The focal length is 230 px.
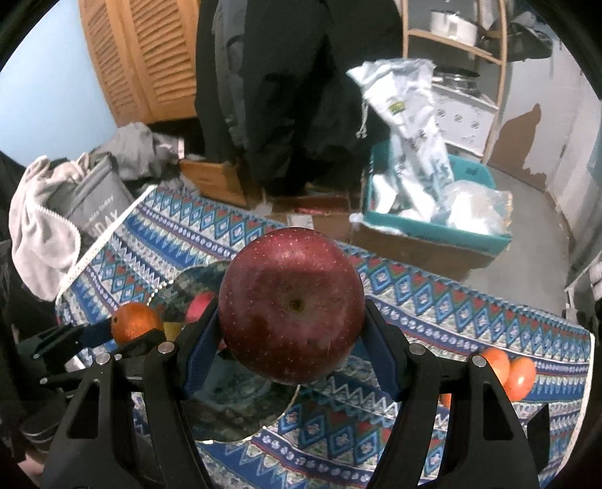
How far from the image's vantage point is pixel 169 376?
6.1cm

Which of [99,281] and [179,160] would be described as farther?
[179,160]

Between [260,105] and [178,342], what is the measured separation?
0.470 metres

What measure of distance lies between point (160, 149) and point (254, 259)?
0.887 meters

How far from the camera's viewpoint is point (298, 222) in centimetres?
69.1

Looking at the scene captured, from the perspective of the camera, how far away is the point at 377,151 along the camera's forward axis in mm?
512

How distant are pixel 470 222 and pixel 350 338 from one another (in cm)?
46.3

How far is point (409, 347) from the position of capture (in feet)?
0.242

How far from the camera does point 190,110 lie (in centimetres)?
63.5

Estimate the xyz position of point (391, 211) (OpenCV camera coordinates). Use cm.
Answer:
(21.8, -6.8, 46.8)

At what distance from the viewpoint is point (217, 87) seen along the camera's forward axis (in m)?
0.451

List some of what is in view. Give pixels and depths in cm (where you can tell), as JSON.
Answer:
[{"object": "orange", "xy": [134, 325], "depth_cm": 13.6}, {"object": "teal bin", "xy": [429, 222]}, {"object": "big dark red apple", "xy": [292, 305], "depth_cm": 8.8}]

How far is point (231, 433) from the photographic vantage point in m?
0.208

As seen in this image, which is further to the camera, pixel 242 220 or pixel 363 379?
pixel 242 220

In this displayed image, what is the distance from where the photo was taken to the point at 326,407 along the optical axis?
205 mm

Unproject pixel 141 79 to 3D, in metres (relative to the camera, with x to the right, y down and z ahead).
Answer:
(-0.565, -0.619, 0.570)

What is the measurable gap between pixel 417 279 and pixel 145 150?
89.7 centimetres

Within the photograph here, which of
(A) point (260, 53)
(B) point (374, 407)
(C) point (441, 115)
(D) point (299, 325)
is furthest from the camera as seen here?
(C) point (441, 115)
